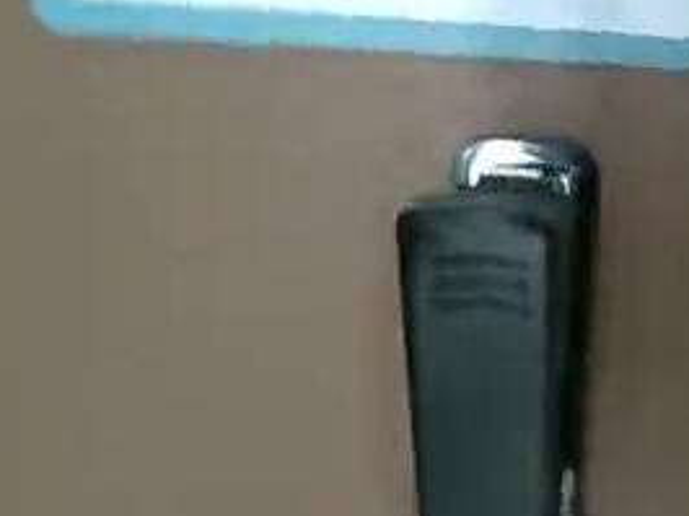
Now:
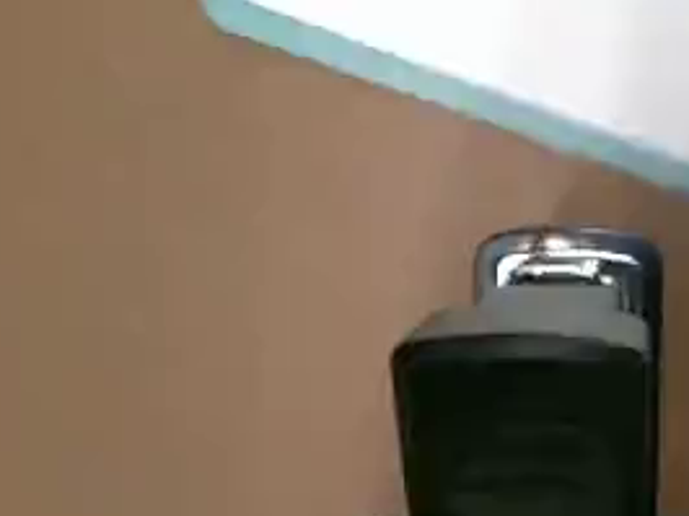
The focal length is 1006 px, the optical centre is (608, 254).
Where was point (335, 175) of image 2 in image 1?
[230, 151]
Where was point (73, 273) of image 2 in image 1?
[13, 325]
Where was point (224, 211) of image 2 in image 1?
[134, 221]
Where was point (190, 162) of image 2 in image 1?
[84, 181]
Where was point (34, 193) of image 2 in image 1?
out of view
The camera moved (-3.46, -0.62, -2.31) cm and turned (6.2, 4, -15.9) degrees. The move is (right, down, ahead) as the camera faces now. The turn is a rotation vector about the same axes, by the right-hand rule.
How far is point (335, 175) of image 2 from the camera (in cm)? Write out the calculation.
In image 1: (230, 151)
Lens distortion: small
Corrected for the turn = (230, 151) rotated by (-6.2, -4, 15.9) degrees = (182, 147)
Parallax in x = 182 - 335 = -153 px
Pixels from centre = 182 - 608 = -426 px
Depth = (focal length * move right - pixels from centre * move ahead) / parallax = (1006 * (-3.46) - (-426) * (-2.31)) / (-153) = (-3480.76 - 984.06) / (-153) = -4464.82 / (-153) = 29.2 cm
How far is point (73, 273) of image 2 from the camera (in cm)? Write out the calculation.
In image 1: (13, 325)
Lens distortion: too large to triangulate
Depth ≈ 29.3 cm
